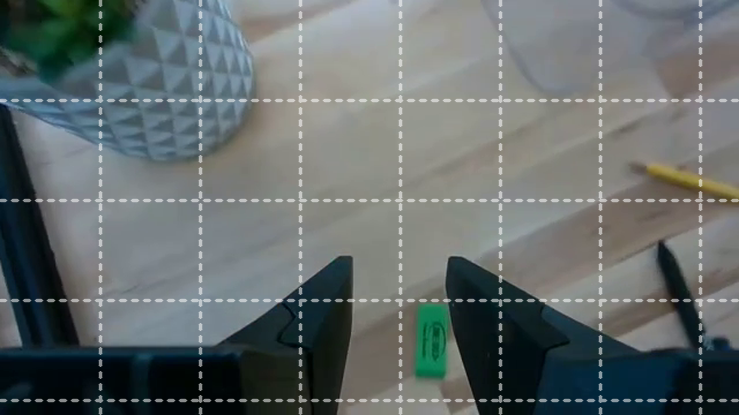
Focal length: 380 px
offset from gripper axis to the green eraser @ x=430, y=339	Right by 0.028 m, down by 0.112 m
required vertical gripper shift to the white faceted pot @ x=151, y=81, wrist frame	Up by 0.053 m
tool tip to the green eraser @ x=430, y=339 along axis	0.110 m
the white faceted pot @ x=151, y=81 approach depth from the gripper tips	0.095 m
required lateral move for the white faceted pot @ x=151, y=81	Left
